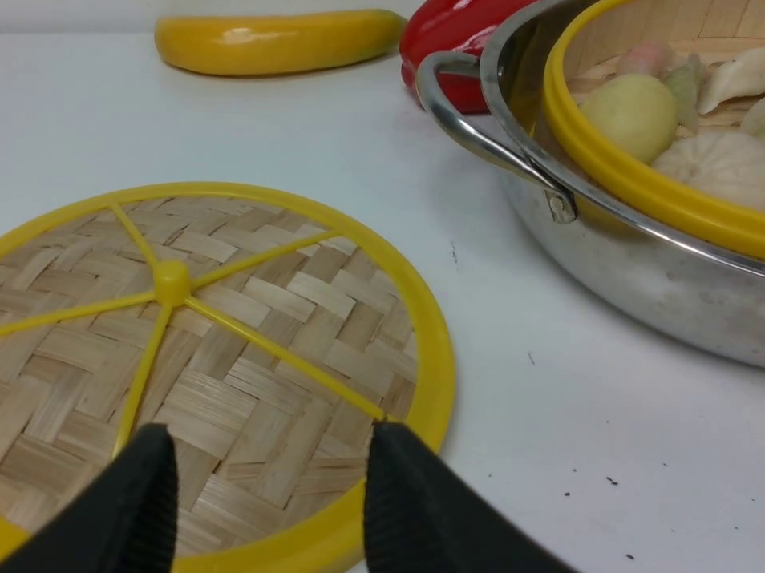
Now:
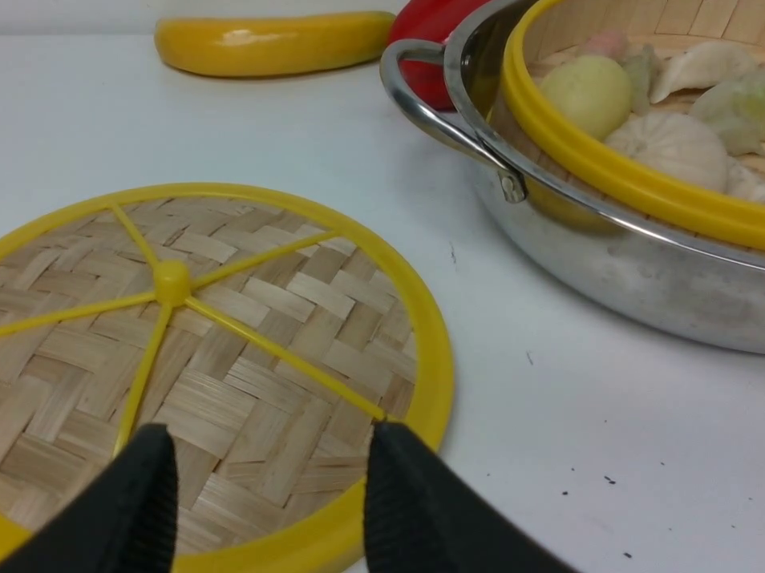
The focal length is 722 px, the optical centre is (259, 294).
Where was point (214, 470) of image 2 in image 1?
[214, 471]
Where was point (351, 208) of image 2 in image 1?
[352, 208]
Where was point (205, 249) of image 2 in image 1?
[205, 249]
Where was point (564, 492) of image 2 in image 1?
[565, 493]
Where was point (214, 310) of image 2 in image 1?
[214, 310]
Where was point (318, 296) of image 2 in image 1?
[319, 295]
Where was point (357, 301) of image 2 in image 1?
[358, 301]
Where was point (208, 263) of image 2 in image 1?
[208, 262]
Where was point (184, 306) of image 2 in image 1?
[183, 306]
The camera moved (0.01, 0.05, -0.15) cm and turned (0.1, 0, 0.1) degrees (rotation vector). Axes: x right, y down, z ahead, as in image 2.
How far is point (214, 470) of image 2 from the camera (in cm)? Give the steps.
In image 1: (214, 471)
Lens distortion: small
Corrected for the turn = (214, 471) rotated by (-0.1, 0, -0.1) degrees = (214, 472)
Shift in y = 472 − 470 = 2 px, too small to triangulate
Depth ≈ 24.2 cm
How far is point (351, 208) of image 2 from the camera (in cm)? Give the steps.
In image 1: (352, 208)
Lens distortion: small
Corrected for the turn = (352, 208) rotated by (-0.1, 0, -0.1) degrees = (352, 209)
Shift in x = 352 − 351 = 1 px, too small to triangulate
Depth ≈ 38.4 cm
